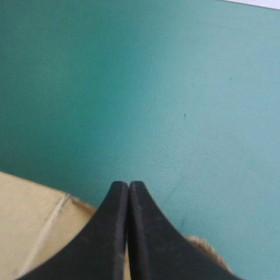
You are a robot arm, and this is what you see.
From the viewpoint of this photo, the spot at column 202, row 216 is 371 mm away.
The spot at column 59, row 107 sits 409 mm from the camera.
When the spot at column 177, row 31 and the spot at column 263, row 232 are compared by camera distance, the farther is the spot at column 177, row 31.
